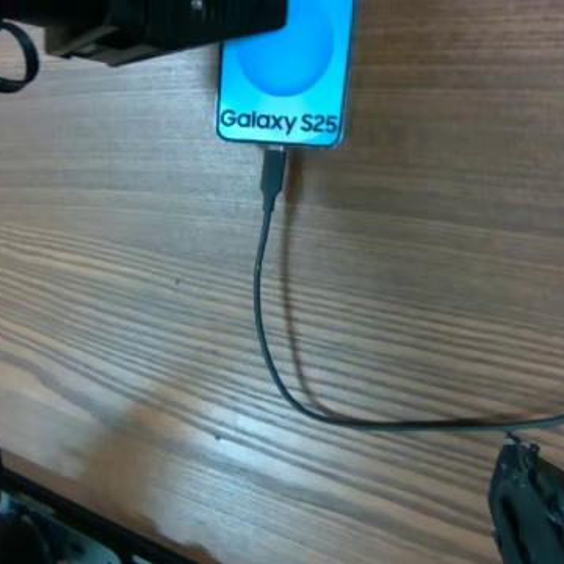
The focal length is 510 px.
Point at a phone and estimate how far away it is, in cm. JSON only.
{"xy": [285, 68], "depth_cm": 26.9}
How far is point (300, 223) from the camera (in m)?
0.295
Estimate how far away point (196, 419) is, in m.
0.355
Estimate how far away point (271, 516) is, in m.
0.339
